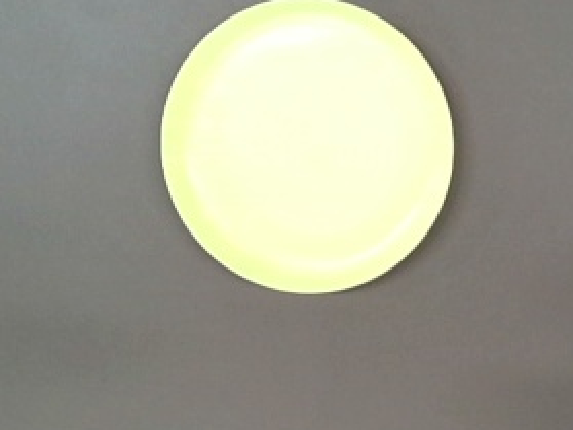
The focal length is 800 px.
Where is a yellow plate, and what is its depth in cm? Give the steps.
Pixel: (307, 138)
Opposite edges: (203, 41), (411, 249)
Size in the image = √((411 - 203)² + (249 - 41)²) = 294 px
Actual size ≈ 18.5 cm
Distance from the camera = focal length · actual size / size in the image = 800 · 18.5 / 294 = 50.3 cm
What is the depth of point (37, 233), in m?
0.54
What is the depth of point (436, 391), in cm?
53.9
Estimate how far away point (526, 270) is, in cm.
52.1
